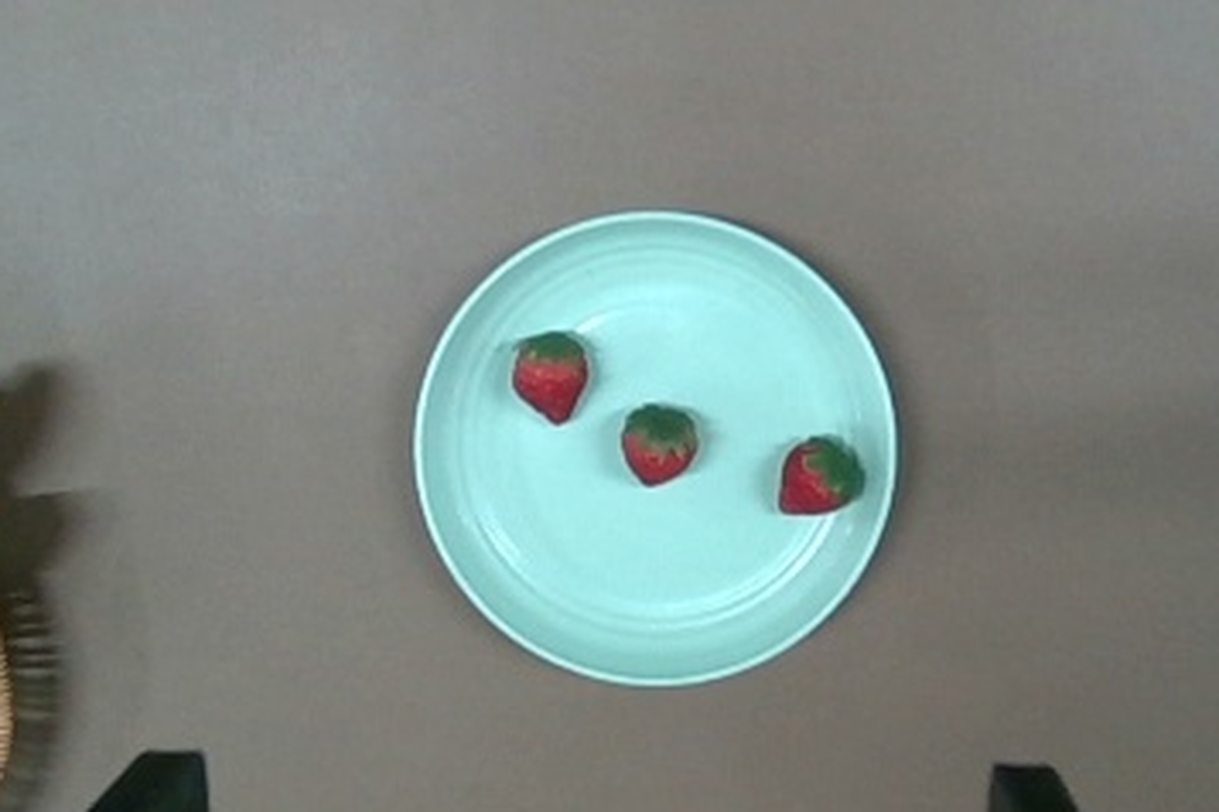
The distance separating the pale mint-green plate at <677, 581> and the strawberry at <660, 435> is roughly 7.3 centimetres.
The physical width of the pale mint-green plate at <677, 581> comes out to 19.9 centimetres.
